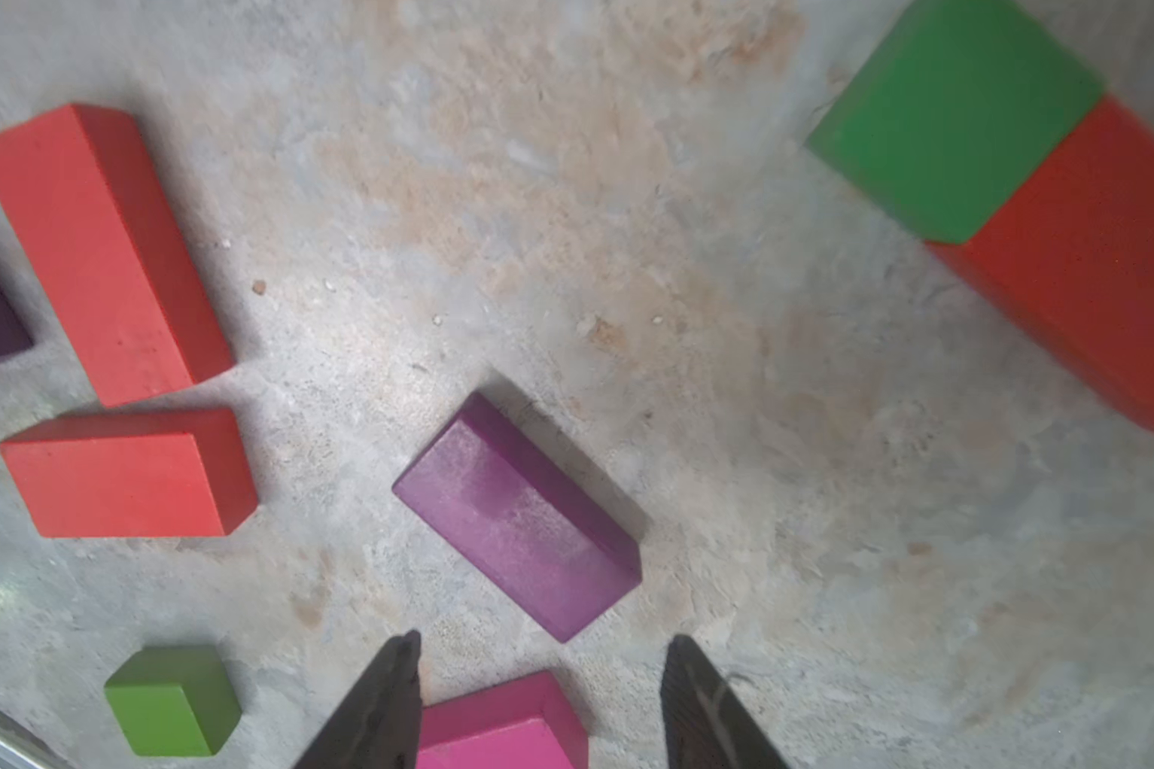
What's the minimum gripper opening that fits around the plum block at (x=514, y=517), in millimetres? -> around 32 millimetres
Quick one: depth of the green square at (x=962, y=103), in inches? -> around 3.4 inches
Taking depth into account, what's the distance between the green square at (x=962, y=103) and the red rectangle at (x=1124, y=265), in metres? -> around 0.042 metres
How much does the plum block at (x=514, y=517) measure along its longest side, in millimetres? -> around 59 millimetres
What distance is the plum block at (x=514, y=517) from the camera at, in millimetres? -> around 125 millimetres
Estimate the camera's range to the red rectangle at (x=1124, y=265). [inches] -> around 3.6 inches
